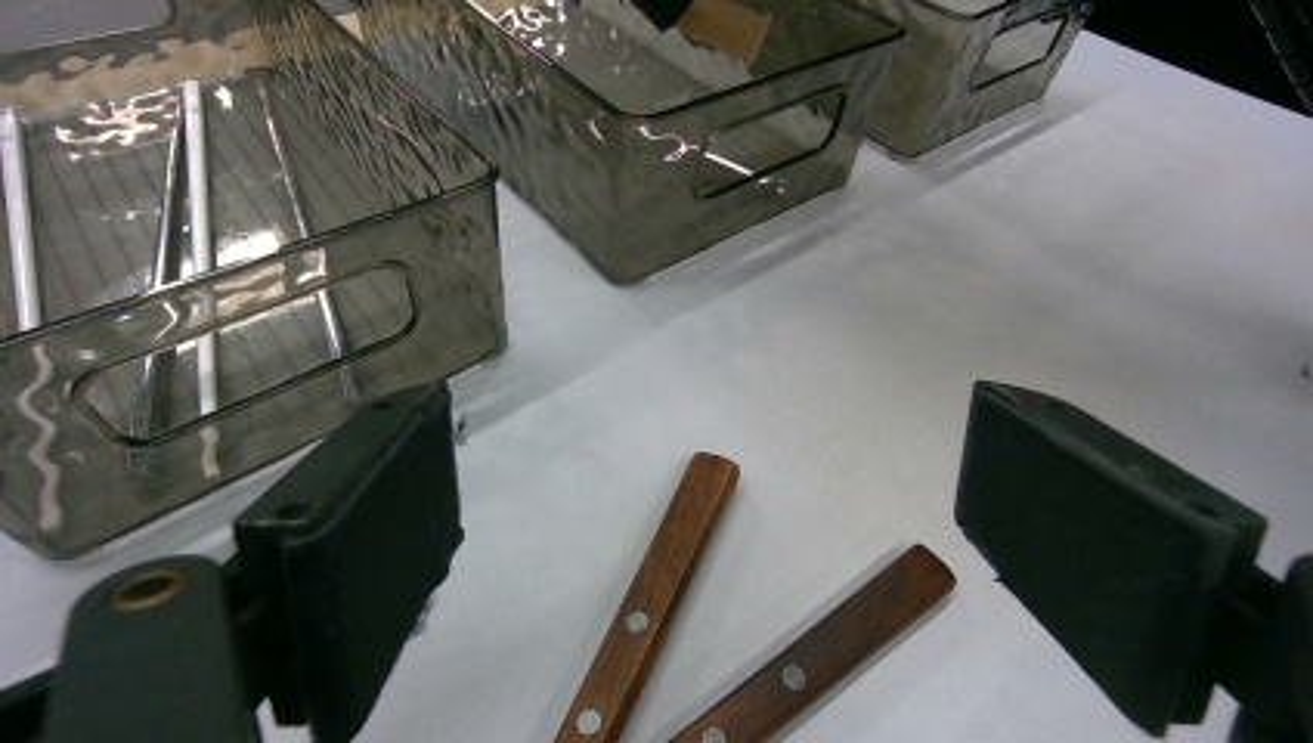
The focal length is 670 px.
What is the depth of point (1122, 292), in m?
0.305
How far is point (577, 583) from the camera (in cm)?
19.6
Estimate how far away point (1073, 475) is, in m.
0.076
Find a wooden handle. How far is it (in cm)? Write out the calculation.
Position in the image: (636, 636)
Edge pixels: (629, 593), (674, 615)
Span in the image = √((674 − 629)² + (615 − 593)²) = 50 px
Real span ≈ 1.4 cm
Depth = focal length × real span ÷ span in the image = 670 × 1.4 ÷ 50 = 18.8 cm
